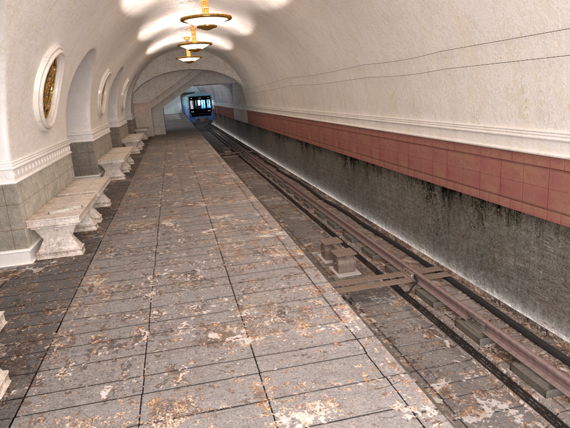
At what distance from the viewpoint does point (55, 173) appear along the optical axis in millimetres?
7618

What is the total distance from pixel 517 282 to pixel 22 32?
20.8 feet

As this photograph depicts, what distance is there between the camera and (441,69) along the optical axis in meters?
6.68

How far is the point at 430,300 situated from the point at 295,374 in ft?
11.9

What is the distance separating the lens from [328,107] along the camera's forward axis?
39.3 feet

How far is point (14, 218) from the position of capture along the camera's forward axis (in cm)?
577

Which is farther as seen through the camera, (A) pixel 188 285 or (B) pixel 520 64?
(B) pixel 520 64

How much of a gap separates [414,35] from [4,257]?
6.06 metres

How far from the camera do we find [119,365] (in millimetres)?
3496

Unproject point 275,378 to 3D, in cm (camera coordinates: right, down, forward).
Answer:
(-6, 107, 321)

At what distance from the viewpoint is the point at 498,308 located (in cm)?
621

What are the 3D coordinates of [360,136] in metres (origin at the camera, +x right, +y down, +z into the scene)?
(1.57, -1.59, 10.18)

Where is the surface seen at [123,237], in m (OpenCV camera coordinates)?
(-2.22, 0.32, 6.78)

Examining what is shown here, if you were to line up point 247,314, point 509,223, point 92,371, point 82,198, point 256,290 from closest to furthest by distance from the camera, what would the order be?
1. point 92,371
2. point 247,314
3. point 256,290
4. point 509,223
5. point 82,198

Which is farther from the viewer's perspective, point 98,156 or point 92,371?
point 98,156

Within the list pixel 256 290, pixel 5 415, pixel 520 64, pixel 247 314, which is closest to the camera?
pixel 5 415

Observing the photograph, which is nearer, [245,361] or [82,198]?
[245,361]

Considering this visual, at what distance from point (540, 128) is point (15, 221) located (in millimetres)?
5938

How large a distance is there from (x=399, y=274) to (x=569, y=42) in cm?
384

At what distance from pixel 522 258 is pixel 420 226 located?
2530 millimetres

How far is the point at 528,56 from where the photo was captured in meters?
5.03

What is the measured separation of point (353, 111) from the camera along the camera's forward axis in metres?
10.4

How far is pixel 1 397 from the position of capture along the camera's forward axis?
3191 millimetres
